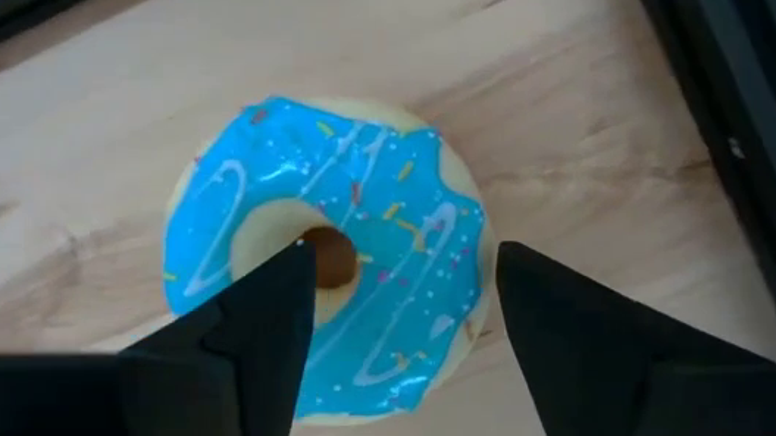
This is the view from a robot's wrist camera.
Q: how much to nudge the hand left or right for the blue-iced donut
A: 2.0 cm to the left
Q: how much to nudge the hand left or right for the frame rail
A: 7.7 cm to the right
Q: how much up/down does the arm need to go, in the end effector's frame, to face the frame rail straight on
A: 3.8 cm up
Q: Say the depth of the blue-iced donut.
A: 11.8 cm
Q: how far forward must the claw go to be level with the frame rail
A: 2.5 cm
